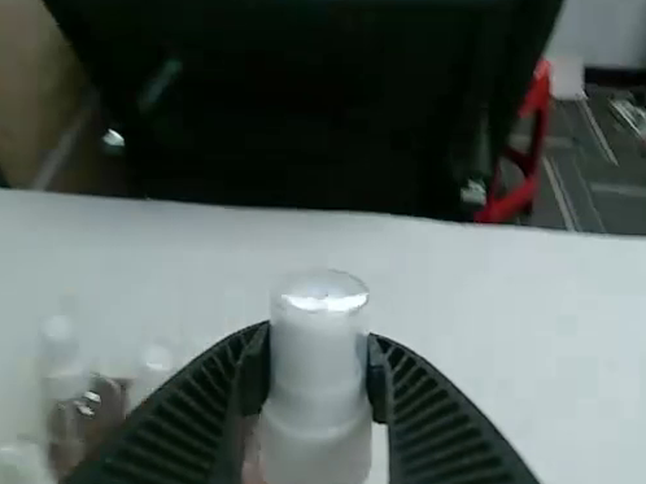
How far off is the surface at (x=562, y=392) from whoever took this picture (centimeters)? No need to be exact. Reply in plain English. Depth: 39 cm.
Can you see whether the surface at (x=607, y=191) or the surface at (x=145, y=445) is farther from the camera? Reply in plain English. It would be the surface at (x=607, y=191).
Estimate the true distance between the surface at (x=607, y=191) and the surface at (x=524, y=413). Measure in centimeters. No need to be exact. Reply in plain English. Estimated: 123 cm.
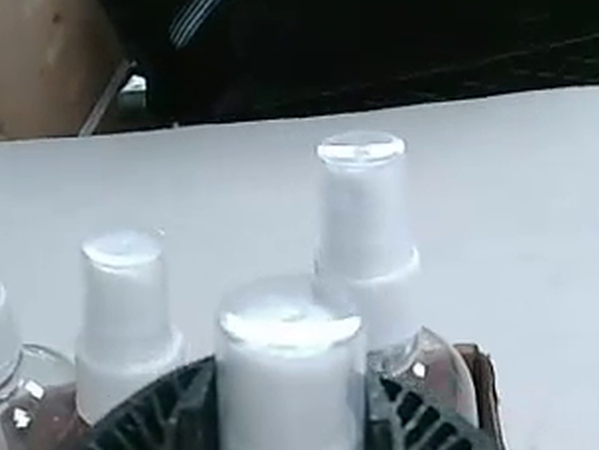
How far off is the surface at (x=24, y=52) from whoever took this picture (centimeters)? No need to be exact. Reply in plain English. Depth: 134 cm.
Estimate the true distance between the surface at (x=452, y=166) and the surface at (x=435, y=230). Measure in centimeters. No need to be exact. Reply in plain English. Estimated: 5 cm.
